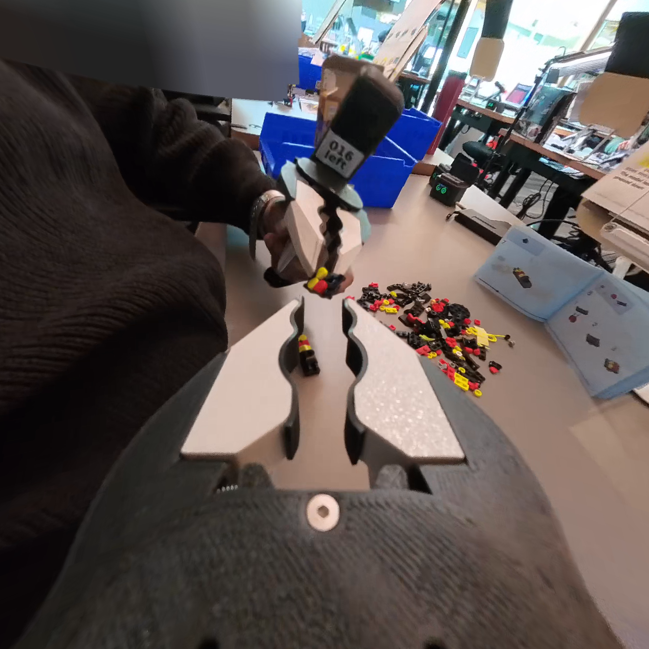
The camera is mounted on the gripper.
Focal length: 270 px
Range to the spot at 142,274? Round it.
19 cm
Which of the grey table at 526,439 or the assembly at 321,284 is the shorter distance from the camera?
The assembly
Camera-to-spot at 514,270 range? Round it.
43 cm
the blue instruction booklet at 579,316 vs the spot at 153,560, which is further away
The blue instruction booklet at 579,316
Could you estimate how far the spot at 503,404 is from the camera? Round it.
31 cm
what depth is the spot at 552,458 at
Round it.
27 cm
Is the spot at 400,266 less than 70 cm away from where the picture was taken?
Yes
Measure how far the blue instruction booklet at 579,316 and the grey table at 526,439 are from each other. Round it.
22 cm
